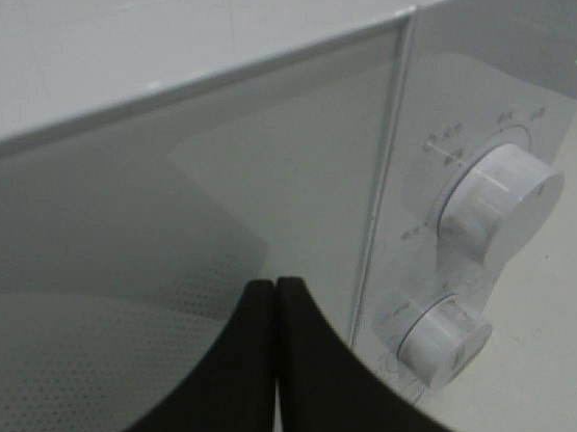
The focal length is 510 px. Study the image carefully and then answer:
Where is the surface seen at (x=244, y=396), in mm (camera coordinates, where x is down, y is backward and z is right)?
(25, -73, -6)

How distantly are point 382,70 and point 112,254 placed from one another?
0.069 meters

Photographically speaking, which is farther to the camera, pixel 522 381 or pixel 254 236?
pixel 522 381

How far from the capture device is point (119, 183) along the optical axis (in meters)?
0.089

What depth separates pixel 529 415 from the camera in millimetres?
306

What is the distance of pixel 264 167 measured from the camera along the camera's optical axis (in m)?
0.109

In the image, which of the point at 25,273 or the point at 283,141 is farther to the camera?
the point at 283,141

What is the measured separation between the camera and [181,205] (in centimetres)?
10.0

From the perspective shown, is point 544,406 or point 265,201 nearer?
point 265,201

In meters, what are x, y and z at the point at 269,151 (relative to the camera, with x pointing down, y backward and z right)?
(-0.014, -0.107, -0.004)

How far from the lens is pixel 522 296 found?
1.217 feet

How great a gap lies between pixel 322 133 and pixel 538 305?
0.310 meters

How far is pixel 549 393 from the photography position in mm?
317

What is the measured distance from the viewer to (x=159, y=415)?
0.224 feet

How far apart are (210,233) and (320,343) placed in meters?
0.036

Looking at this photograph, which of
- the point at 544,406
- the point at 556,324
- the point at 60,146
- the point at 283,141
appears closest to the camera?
the point at 60,146

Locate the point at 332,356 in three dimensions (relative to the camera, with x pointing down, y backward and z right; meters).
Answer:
(0.023, -0.084, 0.007)

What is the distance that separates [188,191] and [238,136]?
0.015m

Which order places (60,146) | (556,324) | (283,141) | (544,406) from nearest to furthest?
(60,146) → (283,141) → (544,406) → (556,324)

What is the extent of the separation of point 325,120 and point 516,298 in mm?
309

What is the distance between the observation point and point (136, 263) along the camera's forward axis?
102 mm

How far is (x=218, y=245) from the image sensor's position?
0.113 m
